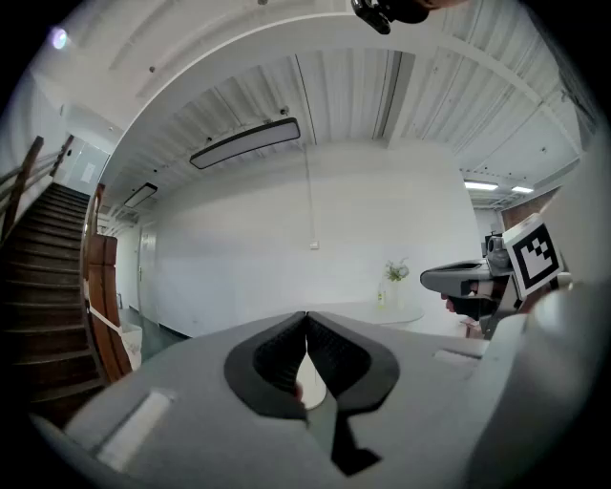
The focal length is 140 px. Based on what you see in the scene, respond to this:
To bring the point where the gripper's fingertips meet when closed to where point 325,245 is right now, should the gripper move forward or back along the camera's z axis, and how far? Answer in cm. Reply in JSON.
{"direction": "forward", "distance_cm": 130.9}

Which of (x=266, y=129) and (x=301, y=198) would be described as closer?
(x=266, y=129)

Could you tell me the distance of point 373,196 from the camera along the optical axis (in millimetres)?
1383

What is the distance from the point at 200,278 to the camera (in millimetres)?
1718

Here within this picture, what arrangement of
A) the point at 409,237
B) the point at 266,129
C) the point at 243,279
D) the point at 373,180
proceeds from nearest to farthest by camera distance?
1. the point at 266,129
2. the point at 409,237
3. the point at 373,180
4. the point at 243,279

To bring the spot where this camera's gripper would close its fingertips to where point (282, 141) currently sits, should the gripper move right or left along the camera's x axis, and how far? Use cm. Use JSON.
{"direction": "left", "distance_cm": 20.4}

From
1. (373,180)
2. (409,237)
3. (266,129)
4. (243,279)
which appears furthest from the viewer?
(243,279)

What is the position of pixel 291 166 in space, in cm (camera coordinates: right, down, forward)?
(-14.5, -93.7, 163.9)

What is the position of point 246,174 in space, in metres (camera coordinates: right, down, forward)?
(-0.769, -0.935, 1.774)

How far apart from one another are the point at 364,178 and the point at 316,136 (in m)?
0.773

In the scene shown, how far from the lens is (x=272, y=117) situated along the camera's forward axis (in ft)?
3.952

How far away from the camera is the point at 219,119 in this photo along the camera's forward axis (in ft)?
3.605

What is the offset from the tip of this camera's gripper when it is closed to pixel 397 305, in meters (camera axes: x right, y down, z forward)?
(0.714, 0.424, 0.831)

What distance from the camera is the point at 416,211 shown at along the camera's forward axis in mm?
1262

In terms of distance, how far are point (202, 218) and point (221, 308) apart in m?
1.305

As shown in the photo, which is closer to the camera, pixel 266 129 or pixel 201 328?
pixel 266 129

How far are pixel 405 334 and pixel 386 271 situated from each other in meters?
1.111

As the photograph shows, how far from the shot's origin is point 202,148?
1422 mm

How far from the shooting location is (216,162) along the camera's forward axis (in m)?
1.303

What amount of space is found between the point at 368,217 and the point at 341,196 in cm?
35.5

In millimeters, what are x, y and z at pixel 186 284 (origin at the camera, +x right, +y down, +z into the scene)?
(-1757, 619, 1776)

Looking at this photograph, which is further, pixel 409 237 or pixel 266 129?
pixel 409 237

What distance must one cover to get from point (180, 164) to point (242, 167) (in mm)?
985

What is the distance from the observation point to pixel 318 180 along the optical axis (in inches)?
60.47

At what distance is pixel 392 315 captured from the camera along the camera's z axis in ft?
3.000

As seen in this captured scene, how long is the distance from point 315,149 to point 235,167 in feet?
3.844

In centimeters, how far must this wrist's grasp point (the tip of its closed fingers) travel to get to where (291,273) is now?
137.3
